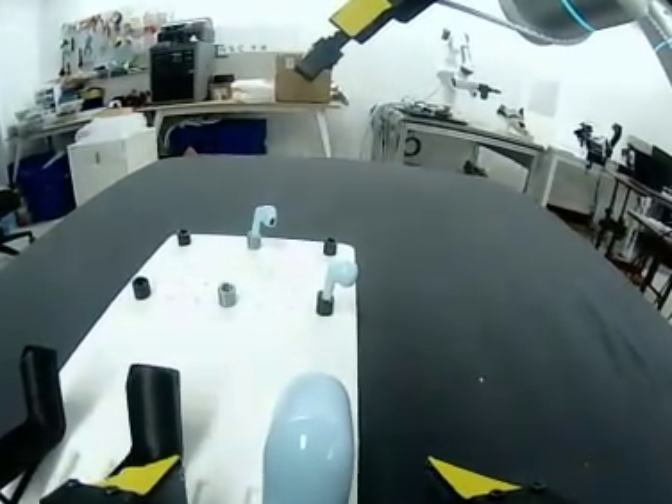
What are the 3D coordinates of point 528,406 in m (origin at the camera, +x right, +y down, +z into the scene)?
(0.110, 0.081, 0.179)

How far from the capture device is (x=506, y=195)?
0.60 m

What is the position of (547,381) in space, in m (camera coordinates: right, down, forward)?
(0.134, 0.074, 0.199)

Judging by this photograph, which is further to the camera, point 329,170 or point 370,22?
point 329,170

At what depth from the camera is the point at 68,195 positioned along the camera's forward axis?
92.60 inches

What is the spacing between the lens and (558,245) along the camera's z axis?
0.42m

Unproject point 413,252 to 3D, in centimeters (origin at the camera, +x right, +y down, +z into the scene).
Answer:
(7.0, 0.0, 33.7)

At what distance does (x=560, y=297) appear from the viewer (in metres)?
0.30

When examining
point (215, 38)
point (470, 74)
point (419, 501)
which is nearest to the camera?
point (419, 501)

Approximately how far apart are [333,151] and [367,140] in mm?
290

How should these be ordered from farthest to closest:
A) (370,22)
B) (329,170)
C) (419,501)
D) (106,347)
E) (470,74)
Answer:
(470,74) > (329,170) > (370,22) > (106,347) > (419,501)

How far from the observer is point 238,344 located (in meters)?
0.19

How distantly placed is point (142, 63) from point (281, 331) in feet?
11.03

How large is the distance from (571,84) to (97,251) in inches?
140.18

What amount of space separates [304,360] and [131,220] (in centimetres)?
28.7

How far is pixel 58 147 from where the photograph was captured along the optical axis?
2673mm

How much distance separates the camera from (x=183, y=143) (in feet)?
8.25

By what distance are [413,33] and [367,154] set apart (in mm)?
1113

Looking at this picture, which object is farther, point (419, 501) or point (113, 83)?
point (113, 83)

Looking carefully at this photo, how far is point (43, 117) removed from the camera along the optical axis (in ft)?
7.45

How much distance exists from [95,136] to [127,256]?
2.06 metres

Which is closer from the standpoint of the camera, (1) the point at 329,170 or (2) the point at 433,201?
(2) the point at 433,201

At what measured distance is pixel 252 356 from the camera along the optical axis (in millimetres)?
187
